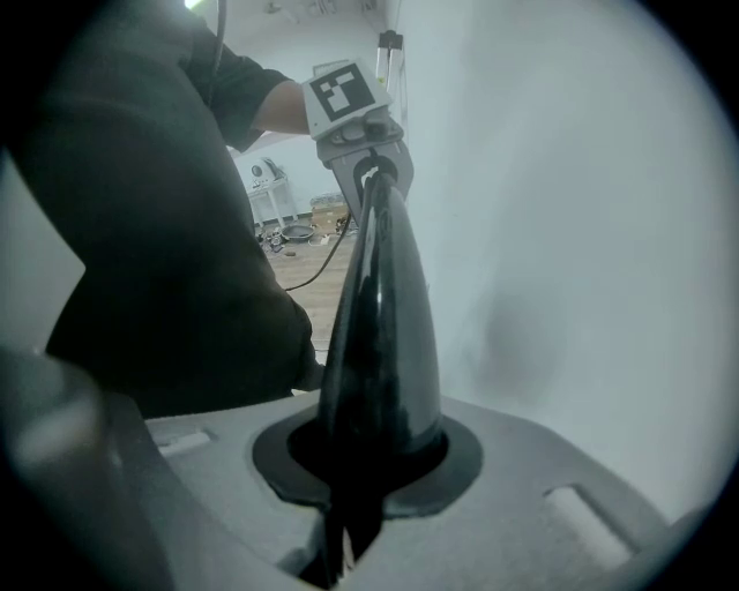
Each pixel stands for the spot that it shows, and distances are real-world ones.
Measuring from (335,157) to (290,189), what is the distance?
351.2 cm

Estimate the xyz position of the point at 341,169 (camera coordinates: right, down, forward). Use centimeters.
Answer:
(-3.9, -16.2, 18.5)

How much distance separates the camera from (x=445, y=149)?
19.66 inches

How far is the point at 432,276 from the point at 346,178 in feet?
2.268

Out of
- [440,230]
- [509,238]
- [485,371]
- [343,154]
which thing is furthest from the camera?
[440,230]

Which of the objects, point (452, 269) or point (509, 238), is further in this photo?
point (452, 269)

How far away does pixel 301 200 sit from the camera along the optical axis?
286.1cm

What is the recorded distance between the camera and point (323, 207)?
2.405 m

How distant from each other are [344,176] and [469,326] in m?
0.458

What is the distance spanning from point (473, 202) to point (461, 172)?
13.3 centimetres

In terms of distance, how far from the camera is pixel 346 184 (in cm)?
19.7

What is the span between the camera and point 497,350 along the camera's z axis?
307mm

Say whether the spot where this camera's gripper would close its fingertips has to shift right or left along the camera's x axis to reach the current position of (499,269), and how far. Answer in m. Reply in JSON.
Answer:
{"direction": "right", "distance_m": 0.268}

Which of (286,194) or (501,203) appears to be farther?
(286,194)

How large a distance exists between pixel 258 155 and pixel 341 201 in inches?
79.14

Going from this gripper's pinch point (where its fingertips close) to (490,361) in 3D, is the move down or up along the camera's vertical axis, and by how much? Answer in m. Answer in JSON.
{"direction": "down", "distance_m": 0.087}

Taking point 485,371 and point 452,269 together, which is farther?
point 452,269

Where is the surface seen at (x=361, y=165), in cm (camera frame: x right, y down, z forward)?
(-1.3, -17.1, 19.1)

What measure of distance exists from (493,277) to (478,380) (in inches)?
9.87

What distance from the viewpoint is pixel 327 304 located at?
141.9cm

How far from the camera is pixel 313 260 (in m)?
2.004

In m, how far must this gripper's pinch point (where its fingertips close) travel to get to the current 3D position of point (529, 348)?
0.282

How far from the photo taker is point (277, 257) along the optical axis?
219.0 cm

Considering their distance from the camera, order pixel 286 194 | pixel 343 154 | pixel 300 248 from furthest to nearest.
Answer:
pixel 286 194, pixel 300 248, pixel 343 154

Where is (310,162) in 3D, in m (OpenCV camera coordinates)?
(-1.078, -2.361, 2.450)

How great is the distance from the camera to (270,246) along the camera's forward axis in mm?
2334

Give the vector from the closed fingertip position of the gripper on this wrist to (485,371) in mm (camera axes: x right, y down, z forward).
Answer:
(268, 115, 236)
